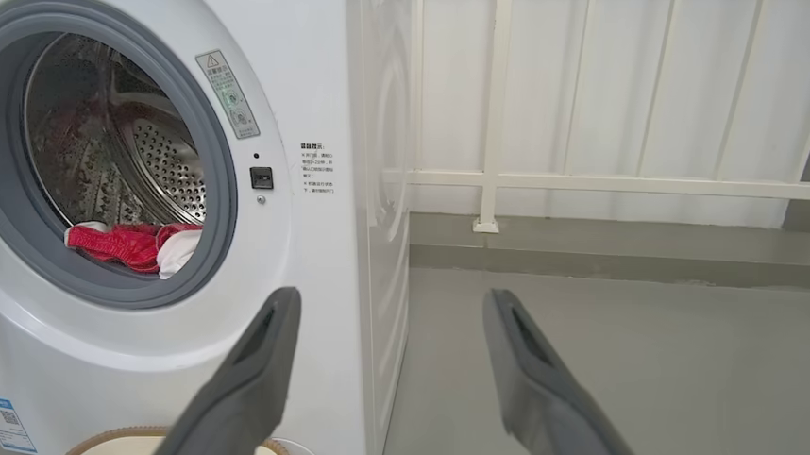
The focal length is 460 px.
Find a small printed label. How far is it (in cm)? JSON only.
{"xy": [211, 62], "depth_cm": 40.8}
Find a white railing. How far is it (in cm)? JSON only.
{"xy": [648, 185], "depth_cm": 116.1}
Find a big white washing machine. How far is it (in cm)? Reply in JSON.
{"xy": [26, 8], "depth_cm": 41.5}
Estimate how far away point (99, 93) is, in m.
0.755
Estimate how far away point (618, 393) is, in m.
0.784
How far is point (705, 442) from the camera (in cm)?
67.3
